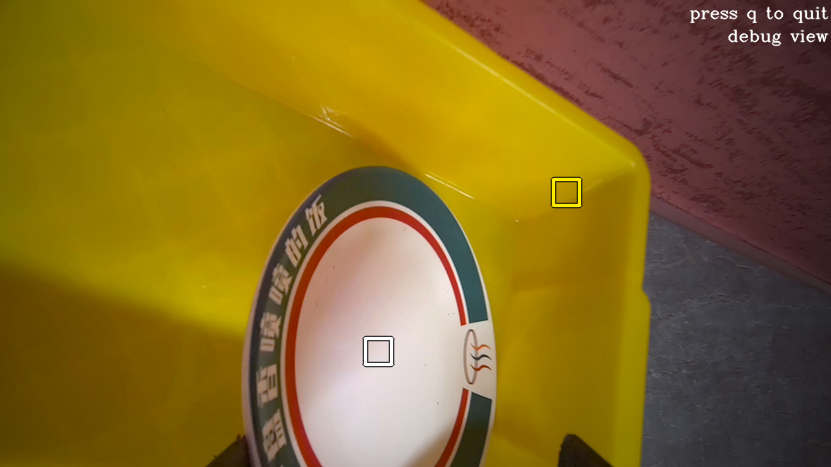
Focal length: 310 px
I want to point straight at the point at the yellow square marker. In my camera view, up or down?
Up.
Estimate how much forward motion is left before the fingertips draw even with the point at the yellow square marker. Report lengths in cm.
14.6 centimeters.
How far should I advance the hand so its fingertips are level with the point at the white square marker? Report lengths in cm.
6.1 centimeters.
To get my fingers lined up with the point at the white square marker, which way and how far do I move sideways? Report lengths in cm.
Left: 1.2 centimeters.
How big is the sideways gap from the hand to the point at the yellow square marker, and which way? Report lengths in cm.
Right: 10.9 centimeters.
